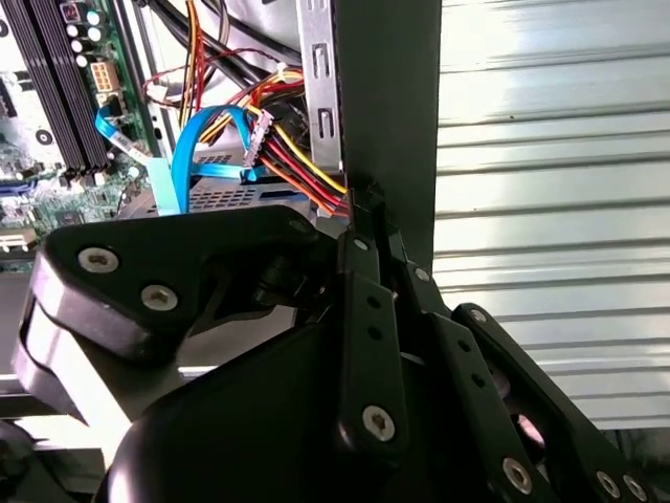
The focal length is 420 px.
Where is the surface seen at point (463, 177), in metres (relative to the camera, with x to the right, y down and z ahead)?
(0.109, -0.061, 0.348)

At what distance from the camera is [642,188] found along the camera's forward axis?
0.348 metres

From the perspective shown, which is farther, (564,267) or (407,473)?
(564,267)

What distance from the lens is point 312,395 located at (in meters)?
0.074

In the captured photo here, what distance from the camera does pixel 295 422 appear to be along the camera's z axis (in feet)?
0.221

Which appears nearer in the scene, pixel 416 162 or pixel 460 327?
pixel 460 327

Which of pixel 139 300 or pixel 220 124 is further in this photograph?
pixel 220 124

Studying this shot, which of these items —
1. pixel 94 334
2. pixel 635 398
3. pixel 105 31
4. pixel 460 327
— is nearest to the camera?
pixel 94 334

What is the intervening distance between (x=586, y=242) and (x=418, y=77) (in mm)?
309

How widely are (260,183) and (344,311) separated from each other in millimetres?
179

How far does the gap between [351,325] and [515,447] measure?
0.036 metres

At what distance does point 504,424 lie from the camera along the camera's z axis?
0.076m

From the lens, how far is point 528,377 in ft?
0.330

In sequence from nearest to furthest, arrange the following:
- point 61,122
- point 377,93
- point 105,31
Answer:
1. point 377,93
2. point 105,31
3. point 61,122

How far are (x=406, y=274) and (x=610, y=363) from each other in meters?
0.437

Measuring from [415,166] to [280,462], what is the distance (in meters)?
0.127

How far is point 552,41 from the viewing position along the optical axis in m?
0.294

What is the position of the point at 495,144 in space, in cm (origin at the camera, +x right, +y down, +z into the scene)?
(13.1, -8.5, 33.3)

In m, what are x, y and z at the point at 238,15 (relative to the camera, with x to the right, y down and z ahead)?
(-0.067, -0.164, 0.288)

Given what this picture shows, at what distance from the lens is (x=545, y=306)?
1.350 feet

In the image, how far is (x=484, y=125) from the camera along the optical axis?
32.6 centimetres

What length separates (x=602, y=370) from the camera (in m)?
0.448
